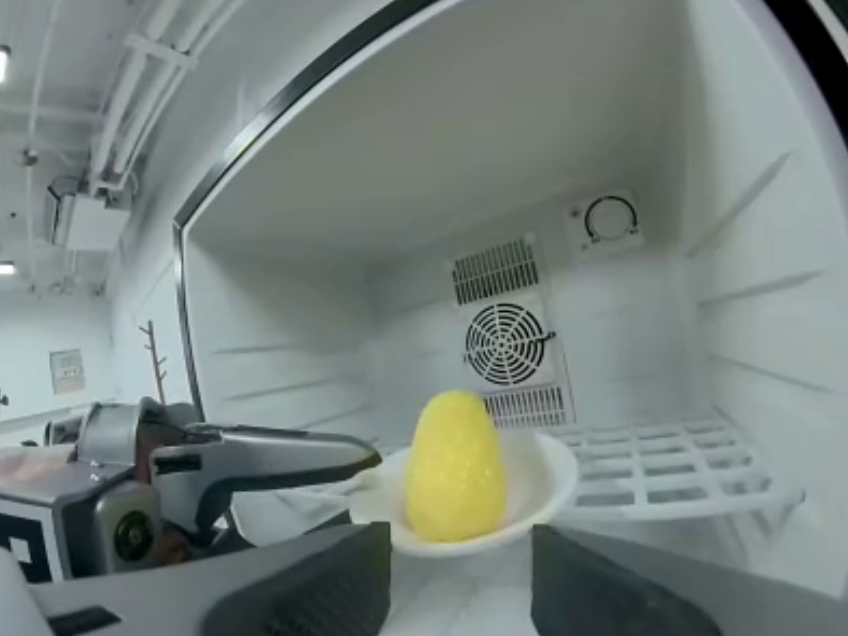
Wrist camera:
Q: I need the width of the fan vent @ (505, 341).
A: around 8.4 cm
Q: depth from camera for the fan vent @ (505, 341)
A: around 32.2 cm
